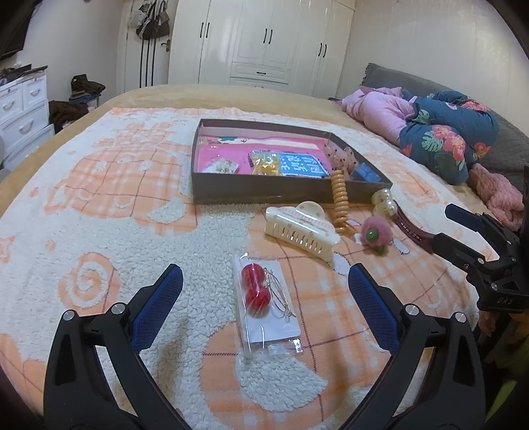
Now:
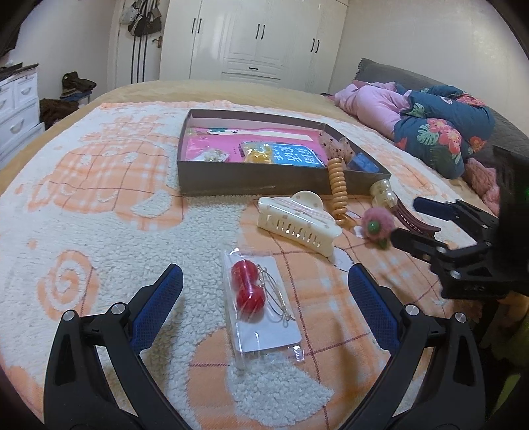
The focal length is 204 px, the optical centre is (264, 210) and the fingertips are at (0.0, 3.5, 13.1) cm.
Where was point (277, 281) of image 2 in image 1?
[281, 283]
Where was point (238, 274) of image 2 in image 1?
[247, 275]
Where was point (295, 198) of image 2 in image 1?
[299, 208]
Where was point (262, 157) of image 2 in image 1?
[270, 167]
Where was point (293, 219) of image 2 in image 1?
[297, 227]
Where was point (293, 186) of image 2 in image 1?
[298, 195]
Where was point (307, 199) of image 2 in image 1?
[310, 209]
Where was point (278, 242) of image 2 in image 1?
[283, 248]
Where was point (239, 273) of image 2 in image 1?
[248, 274]
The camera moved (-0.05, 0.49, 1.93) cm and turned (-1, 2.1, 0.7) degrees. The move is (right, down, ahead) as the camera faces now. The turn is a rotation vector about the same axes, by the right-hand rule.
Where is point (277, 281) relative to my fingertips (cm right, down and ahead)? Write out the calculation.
Same point in image 1: (281, 283)
Lens distortion: small
With the camera's turn undone = (281, 283) rotated by (1, -2.1, -0.7) degrees = (274, 279)
Disparity in x = 274 - 277 = -3 px, too small to triangulate
Depth ≈ 13.4 cm
Right of the camera ≈ 0.9 cm
Down from the camera ≈ 4.9 cm
From the fingertips = (right, down, depth) - fingertips = (0.9, 4.9, 13.4) - (0.0, 3.5, 13.1) = (0.9, 1.4, 0.3) cm
Between the fingers? maybe
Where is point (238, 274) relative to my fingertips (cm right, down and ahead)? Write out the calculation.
Same point in image 1: (247, 275)
Lens distortion: small
With the camera's turn undone = (247, 275) rotated by (1, -2.1, -0.7) degrees = (240, 272)
Disparity in x = 240 - 238 = 2 px, too small to triangulate
Depth ≈ 11.9 cm
Right of the camera = (x - centre x) * depth / focal length = (238 - 264) * 11.9 / 204 = -1.5 cm
Down from the camera = (y - centre y) * depth / focal length = (274 - 210) * 11.9 / 204 = 3.7 cm
From the fingertips = (right, down, depth) - fingertips = (-1.5, 3.7, 11.9) - (0.0, 3.5, 13.1) = (-1.5, 0.2, -1.2) cm
Between the fingers? yes
